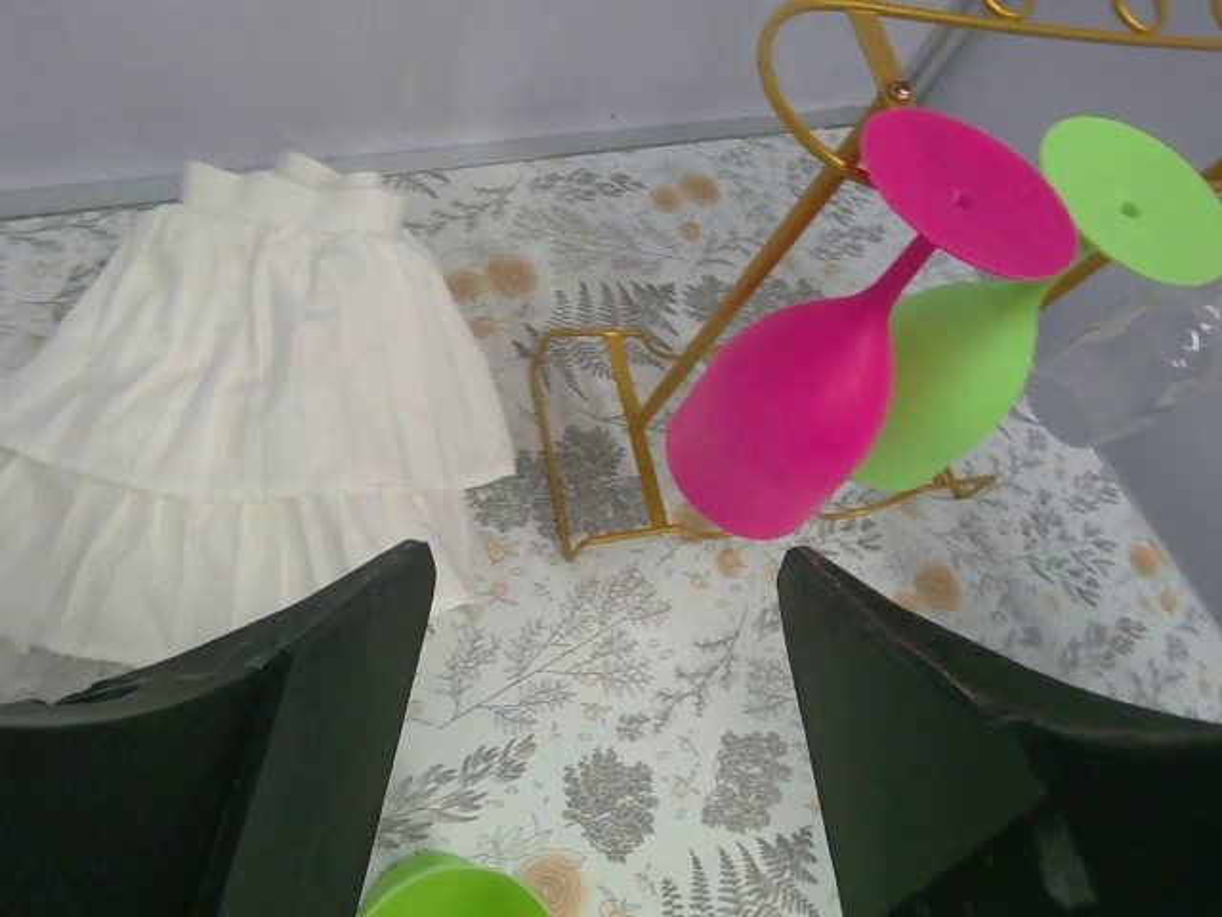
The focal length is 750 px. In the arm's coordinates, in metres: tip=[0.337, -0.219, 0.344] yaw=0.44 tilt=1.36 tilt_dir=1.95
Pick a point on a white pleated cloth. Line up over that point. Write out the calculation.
White pleated cloth: pixel (260, 405)
Spot straight below the gripper: (442, 750)
Offset right in the image ≈ -0.129 m
Offset up in the image ≈ 0.180 m
Image right, in the arm's axes = (cos(yaw), sin(yaw)) = (cos(0.44), sin(0.44)) = (0.905, 0.426)
Image up, in the arm's axes = (-sin(yaw), cos(yaw)) = (-0.426, 0.905)
Move = offset right × image right + offset up × image up = -0.129 × (0.905, 0.426) + 0.180 × (-0.426, 0.905) = (-0.193, 0.108) m
Goal = tip + move = (0.337, -0.219) + (-0.193, 0.108) = (0.144, -0.111) m
Length of the move = √((-0.193)² + 0.108²) = 0.221 m
Lined up to begin with (within 0.02 m)? 0.221 ≥ 0.02, so no
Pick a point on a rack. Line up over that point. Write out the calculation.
Rack: pixel (1142, 37)
Spot straight below the gripper: (442, 750)
Offset right in the image ≈ 0.238 m
Offset up in the image ≈ 0.259 m
Image right, in the arm's axes = (cos(yaw), sin(yaw)) = (cos(0.44), sin(0.44)) = (0.905, 0.426)
Image up, in the arm's axes = (-sin(yaw), cos(yaw)) = (-0.426, 0.905)
Move = offset right × image right + offset up × image up = 0.238 × (0.905, 0.426) + 0.259 × (-0.426, 0.905) = (0.105, 0.336) m
Goal = tip + move = (0.337, -0.219) + (0.105, 0.336) = (0.442, 0.117) m
Length of the move = √(0.105² + 0.336²) = 0.352 m
Lined up to begin with (within 0.02 m)? 0.352 ≥ 0.02, so no
